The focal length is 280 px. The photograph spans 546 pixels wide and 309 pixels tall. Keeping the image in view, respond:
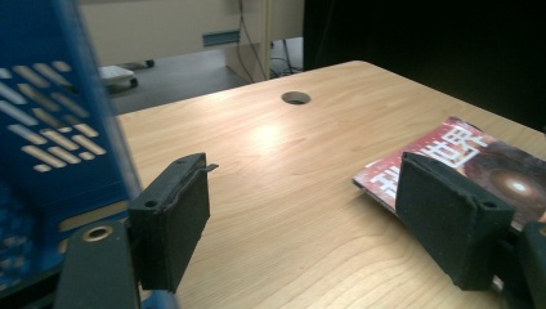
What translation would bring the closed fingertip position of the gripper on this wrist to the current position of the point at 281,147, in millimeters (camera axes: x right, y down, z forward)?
(0, -16, 246)

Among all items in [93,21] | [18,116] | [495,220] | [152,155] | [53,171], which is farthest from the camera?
[93,21]

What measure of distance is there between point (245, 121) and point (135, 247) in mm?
349

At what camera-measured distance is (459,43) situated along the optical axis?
1.140 meters

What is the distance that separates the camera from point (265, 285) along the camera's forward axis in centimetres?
21.6

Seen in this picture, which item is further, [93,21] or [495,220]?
[93,21]

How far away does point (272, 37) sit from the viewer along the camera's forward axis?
1.657m

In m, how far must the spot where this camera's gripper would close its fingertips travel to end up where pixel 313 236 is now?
0.158

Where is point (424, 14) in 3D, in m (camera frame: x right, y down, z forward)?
(0.683, -0.634, 1.258)

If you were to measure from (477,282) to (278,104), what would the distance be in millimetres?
398

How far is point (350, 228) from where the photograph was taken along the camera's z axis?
0.859ft

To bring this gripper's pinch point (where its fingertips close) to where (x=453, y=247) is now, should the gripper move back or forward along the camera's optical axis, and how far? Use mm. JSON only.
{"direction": "back", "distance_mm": 40}

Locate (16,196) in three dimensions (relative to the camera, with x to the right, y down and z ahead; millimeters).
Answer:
(-205, 33, 221)

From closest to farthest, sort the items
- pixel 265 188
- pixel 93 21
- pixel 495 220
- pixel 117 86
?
pixel 495 220 → pixel 265 188 → pixel 93 21 → pixel 117 86

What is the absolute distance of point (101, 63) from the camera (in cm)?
128.7

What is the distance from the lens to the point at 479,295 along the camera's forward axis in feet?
0.704

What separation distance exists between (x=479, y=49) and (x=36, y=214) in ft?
4.484

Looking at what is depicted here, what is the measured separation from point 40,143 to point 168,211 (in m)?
0.219

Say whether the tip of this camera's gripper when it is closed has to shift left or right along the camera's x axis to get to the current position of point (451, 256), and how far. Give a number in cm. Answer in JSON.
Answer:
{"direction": "right", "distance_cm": 3.8}

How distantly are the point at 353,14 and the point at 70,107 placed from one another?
153.3 cm

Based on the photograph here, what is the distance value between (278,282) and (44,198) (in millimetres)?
215

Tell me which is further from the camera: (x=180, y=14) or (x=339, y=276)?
(x=180, y=14)

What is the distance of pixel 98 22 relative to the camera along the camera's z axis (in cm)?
119.2

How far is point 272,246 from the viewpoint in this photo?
0.244 meters

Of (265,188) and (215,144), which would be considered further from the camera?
(215,144)

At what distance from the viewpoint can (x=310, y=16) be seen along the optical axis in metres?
1.388

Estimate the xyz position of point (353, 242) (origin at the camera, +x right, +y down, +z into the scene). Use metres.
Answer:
(0.071, 0.079, 0.249)
